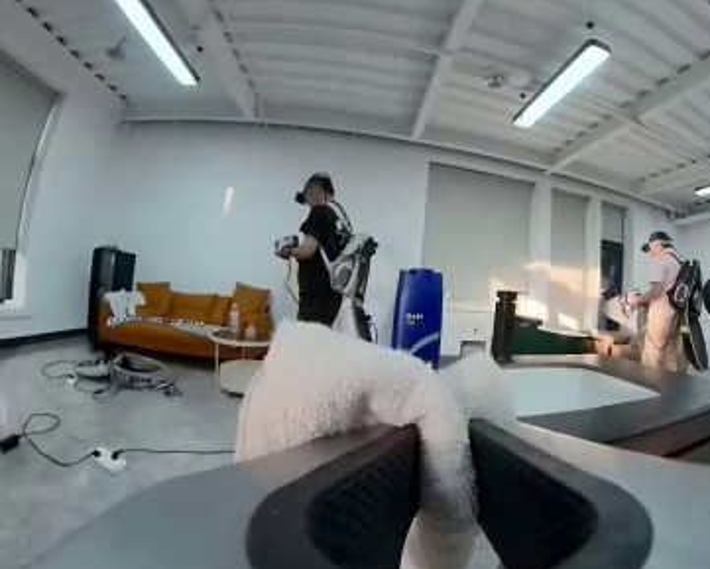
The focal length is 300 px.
Which is nearer in depth, point <555, 111> or point <254, 73>? -> Point <555, 111> is nearer the lens.
What's the distance to point <209, 119> from the camera position in m? -> 3.38 m or so.
i need the depth for point <457, 138>
Answer in m. -> Estimated at 3.30 m.
Which sits further from the lens, point <366, 2> or point <579, 121>? -> Point <579, 121> is the farther one.
quick q: point <248, 319> under 2 m from the cam? -> no
